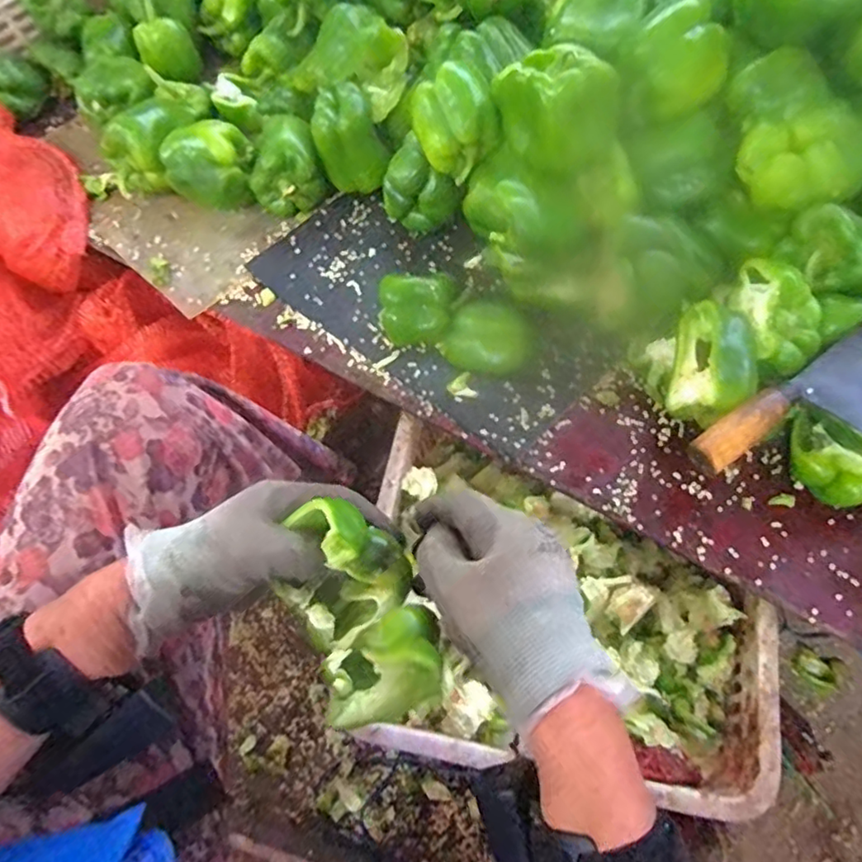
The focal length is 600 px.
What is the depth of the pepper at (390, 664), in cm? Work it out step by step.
Edge pixels: (399, 605), (399, 722)
Actual span ≈ 6.1 cm
Span in pixels = 722 - 605 = 117 px
Depth = focal length * actual span / span in pixels = 600 * 6.1 / 117 = 31.3 cm
